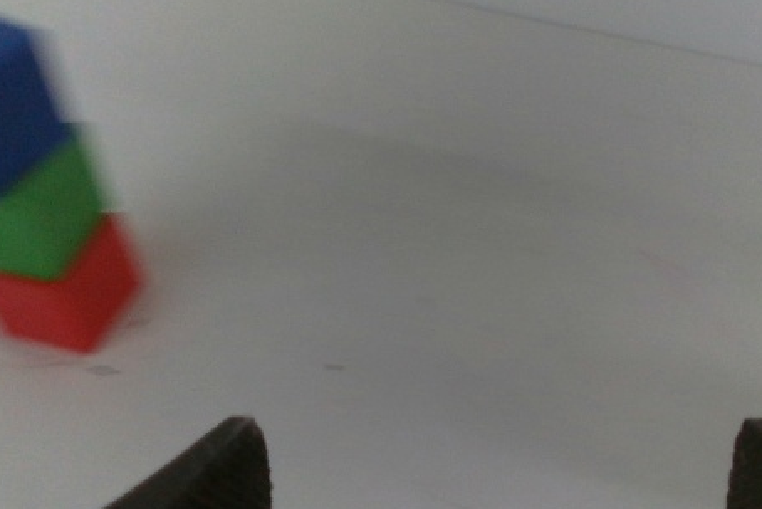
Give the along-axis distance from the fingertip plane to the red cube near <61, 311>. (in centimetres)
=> Around 22.2 centimetres.
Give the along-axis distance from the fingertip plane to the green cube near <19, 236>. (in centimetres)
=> Around 20.6 centimetres.
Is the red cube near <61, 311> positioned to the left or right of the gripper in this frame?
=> Left.
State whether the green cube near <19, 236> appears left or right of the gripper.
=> Left.
